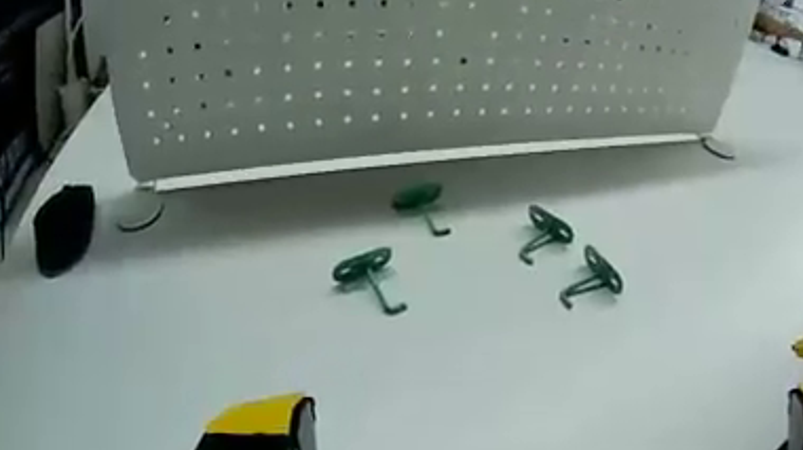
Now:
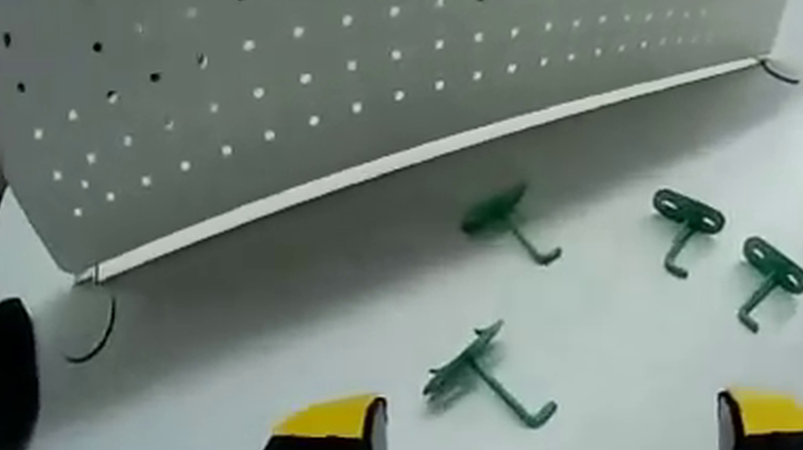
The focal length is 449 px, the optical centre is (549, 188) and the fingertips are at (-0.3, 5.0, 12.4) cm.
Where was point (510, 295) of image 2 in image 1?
[406, 248]
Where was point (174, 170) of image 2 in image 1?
[226, 132]
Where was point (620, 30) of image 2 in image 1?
[569, 96]
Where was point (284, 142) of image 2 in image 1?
[298, 132]
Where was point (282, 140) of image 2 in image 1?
[297, 130]
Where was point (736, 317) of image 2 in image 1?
[558, 297]
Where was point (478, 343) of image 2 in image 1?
[373, 258]
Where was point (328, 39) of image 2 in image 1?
[337, 73]
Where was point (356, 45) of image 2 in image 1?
[355, 80]
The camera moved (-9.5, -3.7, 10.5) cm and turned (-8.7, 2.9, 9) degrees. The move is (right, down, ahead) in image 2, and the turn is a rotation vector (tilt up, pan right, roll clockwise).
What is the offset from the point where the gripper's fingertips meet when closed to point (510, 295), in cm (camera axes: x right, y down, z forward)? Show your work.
Match in image 1: (406, 248)
Lens distortion: small
Without the rotation = (406, 248) rotated by (8.7, -2.9, -9) degrees = (388, 204)
Disparity in x = 388 - 510 = -122 px
Pixels from centre = 388 - 549 = -161 px
Depth = (focal length * move right - pixels from centre * move ahead) / disparity = (449 * (-9.5) - (-161) * 10.5) / (-122) = (-4265.5 - (-1690.5)) / (-122) = -2575 / (-122) = 21.1 cm
Right of the camera ~ -1.9 cm
Down from the camera ~ 5.2 cm
Offset = (right, down, depth) - fingertips = (-1.9, 5.2, 21.1) - (-0.3, 5.0, 12.4) = (-1.6, 0.2, 8.7) cm
If I closed now, would that point be between the fingertips? no
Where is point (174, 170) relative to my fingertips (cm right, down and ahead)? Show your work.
Match in image 1: (226, 132)
Lens distortion: noticeable, but triangulation still works here
Without the rotation = (226, 132) rotated by (8.7, -2.9, -9) degrees = (172, 115)
Disparity in y = 115 - 170 = -55 px
Pixels from centre = 115 - 188 = -73 px
Depth = (focal length * move down - pixels from centre * move ahead) / disparity = (449 * (-3.7) - (-73) * 10.5) / (-55) = (-1661.3 - (-766.5)) / (-55) = -894.8 / (-55) = 16.3 cm
Right of the camera ~ -18.5 cm
Down from the camera ~ -0.9 cm
Offset = (right, down, depth) - fingertips = (-18.5, -0.9, 16.3) - (-0.3, 5.0, 12.4) = (-18.2, -5.9, 3.9) cm
If I closed now, would that point be between the fingertips? no
